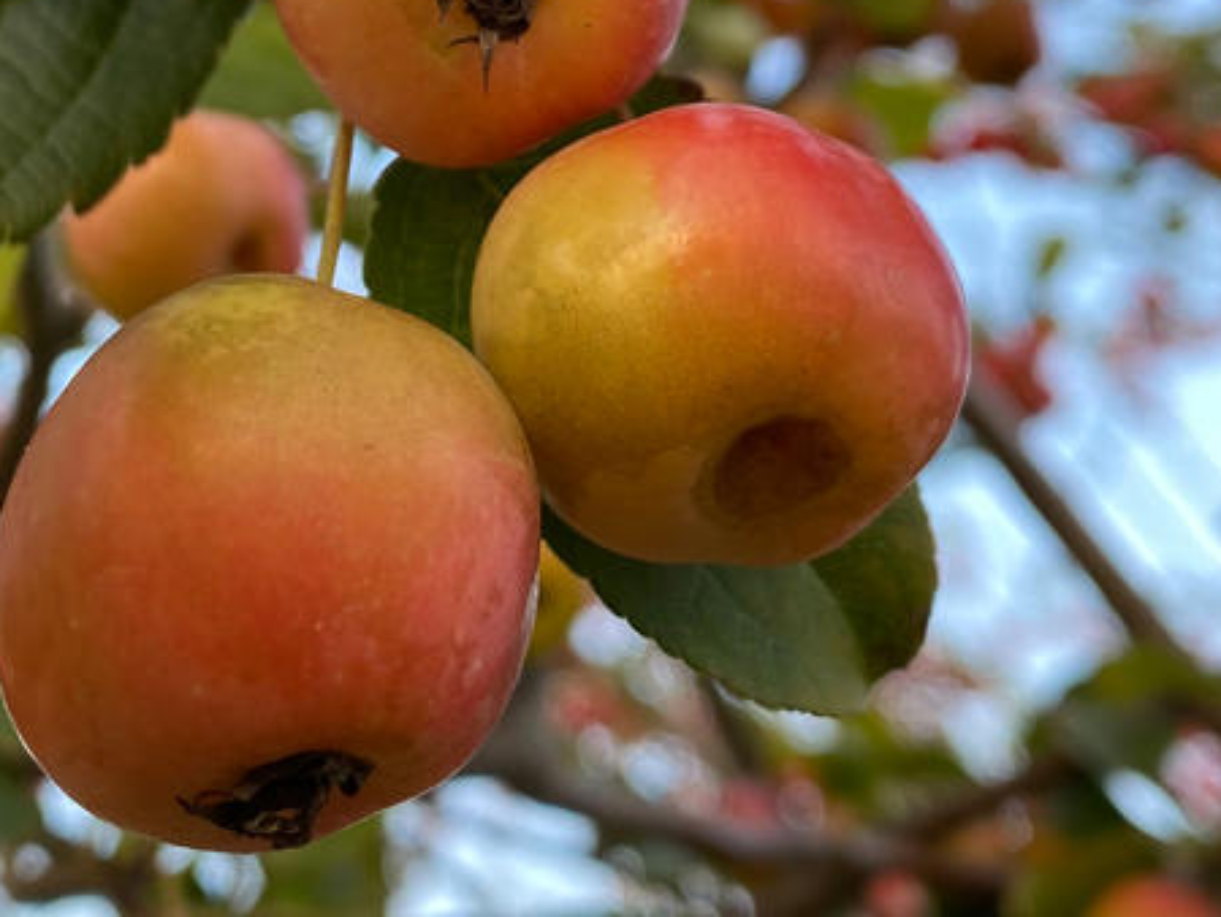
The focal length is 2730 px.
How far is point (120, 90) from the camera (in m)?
0.15
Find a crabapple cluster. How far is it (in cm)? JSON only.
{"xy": [389, 454], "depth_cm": 11.6}
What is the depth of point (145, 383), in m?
0.12
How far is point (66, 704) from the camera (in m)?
0.12
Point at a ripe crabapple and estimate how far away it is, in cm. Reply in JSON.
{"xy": [261, 568], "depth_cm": 11.4}
